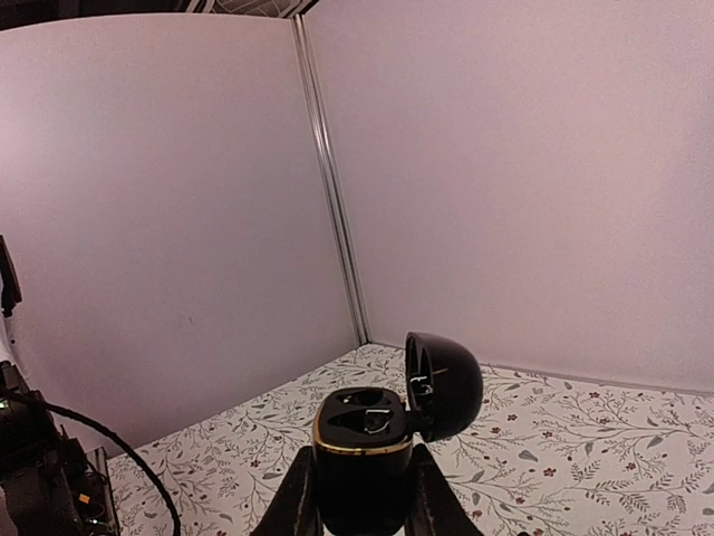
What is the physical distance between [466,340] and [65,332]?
833 mm

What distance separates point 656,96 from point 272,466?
80.3 cm

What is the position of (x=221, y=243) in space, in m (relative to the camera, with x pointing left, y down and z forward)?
(0.307, -0.050, 0.815)

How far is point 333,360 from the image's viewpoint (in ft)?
3.288

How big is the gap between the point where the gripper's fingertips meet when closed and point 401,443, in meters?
0.029

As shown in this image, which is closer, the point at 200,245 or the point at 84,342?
the point at 84,342

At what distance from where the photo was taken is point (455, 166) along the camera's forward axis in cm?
70.3

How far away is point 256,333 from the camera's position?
2.843 ft

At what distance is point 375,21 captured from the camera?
0.740 meters

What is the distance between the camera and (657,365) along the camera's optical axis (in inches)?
18.55

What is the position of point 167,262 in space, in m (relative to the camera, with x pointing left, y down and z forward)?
(0.403, -0.007, 0.737)

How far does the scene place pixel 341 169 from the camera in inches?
37.79

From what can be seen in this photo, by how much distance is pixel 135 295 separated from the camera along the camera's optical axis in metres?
0.691

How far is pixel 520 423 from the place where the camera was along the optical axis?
0.505 metres

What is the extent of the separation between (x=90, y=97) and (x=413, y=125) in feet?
2.270

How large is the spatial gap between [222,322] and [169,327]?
125mm

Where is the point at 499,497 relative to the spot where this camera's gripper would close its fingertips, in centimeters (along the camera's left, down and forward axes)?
(-16.6, 22.2, 28.1)

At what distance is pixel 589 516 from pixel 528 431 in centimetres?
18.7

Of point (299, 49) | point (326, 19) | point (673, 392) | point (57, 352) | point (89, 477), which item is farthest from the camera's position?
point (299, 49)

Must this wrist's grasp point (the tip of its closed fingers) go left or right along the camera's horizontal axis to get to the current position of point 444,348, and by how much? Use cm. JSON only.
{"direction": "right", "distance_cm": 1.7}

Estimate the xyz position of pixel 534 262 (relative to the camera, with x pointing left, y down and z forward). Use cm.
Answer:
(-31.0, -0.6, 62.2)

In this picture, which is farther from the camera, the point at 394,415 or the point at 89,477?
the point at 89,477

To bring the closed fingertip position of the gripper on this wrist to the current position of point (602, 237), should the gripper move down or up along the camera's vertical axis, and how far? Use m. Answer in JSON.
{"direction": "up", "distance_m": 0.098}

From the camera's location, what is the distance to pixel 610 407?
1.524 ft

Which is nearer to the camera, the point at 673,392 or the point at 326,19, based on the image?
the point at 673,392

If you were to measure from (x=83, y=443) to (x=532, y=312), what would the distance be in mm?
947

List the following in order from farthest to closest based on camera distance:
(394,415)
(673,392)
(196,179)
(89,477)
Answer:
1. (196,179)
2. (89,477)
3. (673,392)
4. (394,415)
